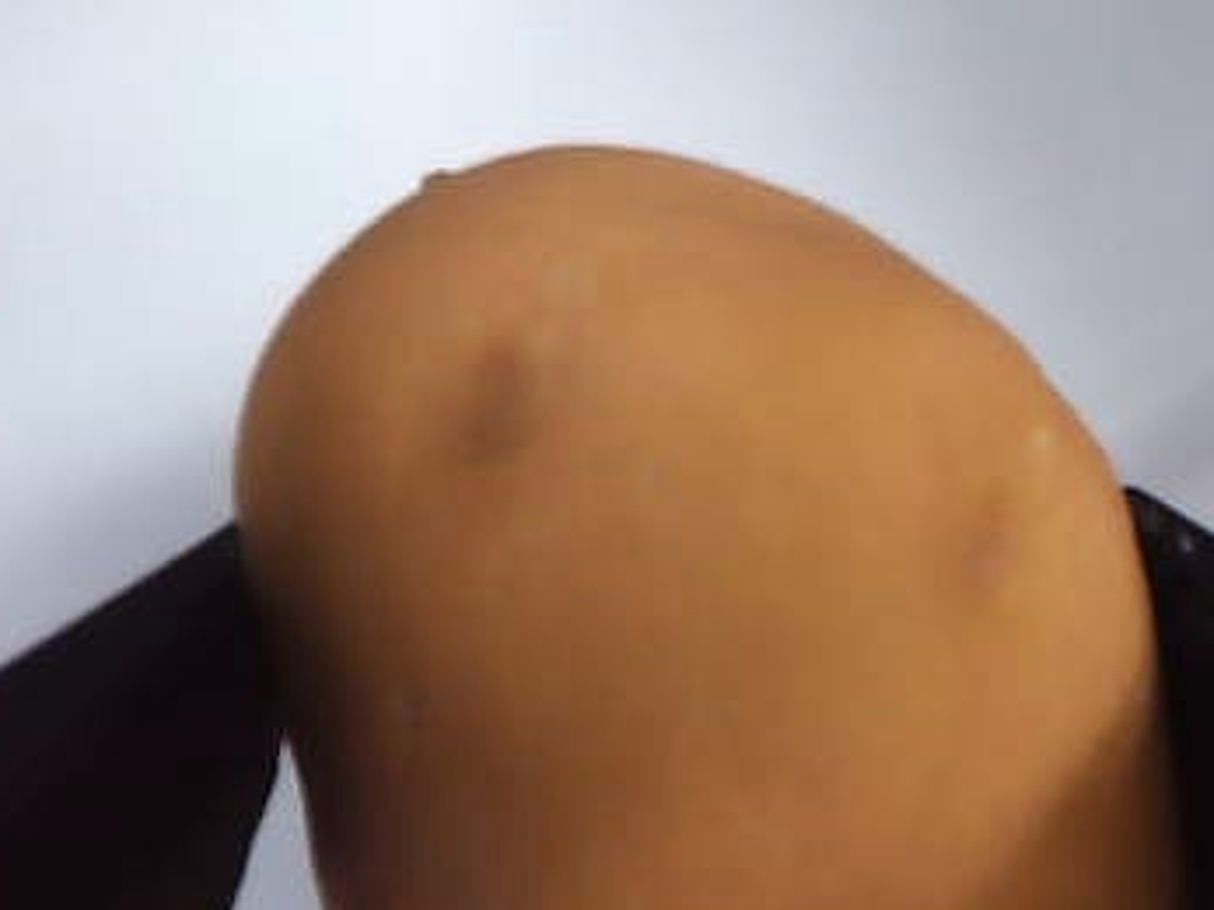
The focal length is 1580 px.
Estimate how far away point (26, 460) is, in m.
0.346
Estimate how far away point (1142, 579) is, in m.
0.121
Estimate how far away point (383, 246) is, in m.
0.117
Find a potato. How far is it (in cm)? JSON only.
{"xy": [701, 593], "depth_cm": 9.7}
